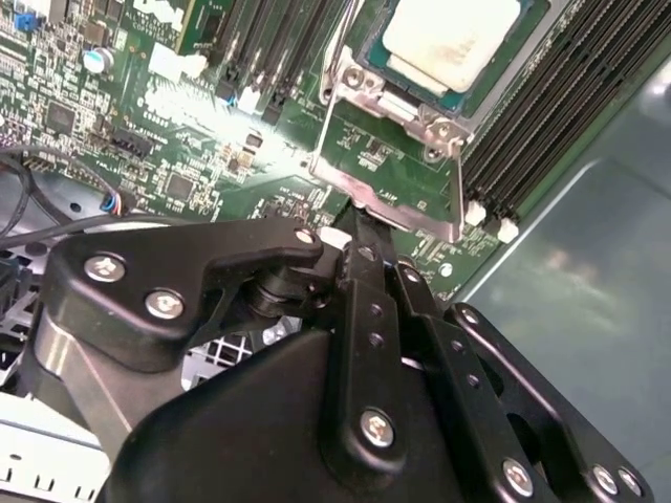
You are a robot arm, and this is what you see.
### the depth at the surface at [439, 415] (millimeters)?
around 80 millimeters

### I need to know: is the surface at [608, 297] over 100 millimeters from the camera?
yes

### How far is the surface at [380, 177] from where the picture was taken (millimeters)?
around 203 millimeters

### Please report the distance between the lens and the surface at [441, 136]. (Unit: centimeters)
around 18.7 centimeters

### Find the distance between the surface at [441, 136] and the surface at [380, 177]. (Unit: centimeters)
around 3.4 centimeters

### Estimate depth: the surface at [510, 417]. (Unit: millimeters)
around 100 millimeters

